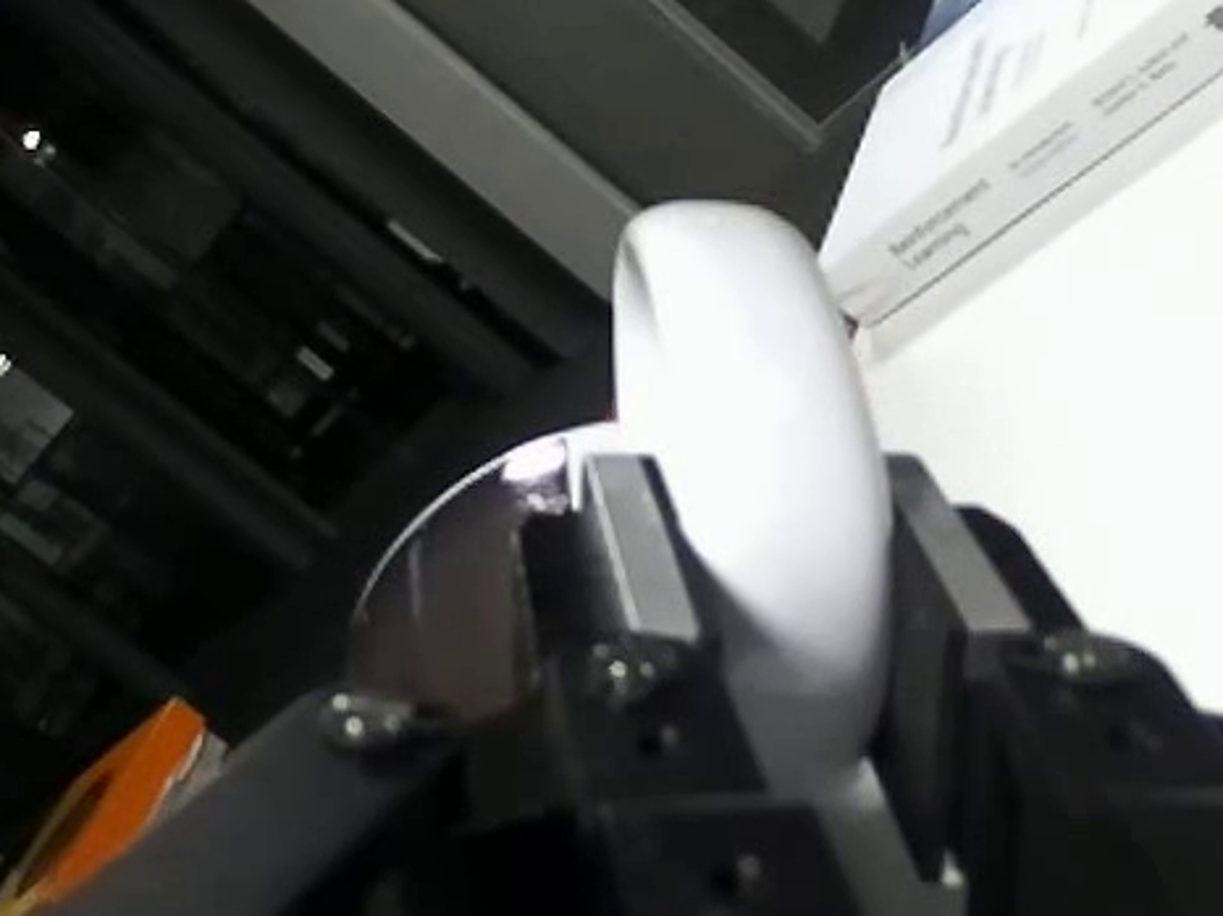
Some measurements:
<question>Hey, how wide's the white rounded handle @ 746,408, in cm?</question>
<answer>The white rounded handle @ 746,408: about 1.8 cm.</answer>
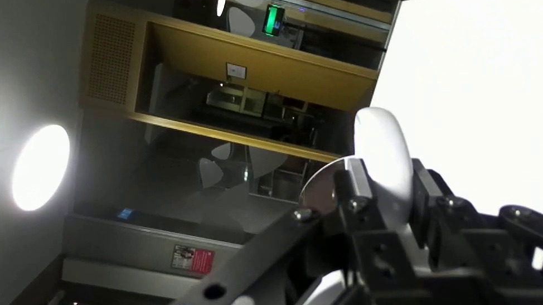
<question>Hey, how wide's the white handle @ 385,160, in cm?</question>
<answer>The white handle @ 385,160: about 1.9 cm.</answer>
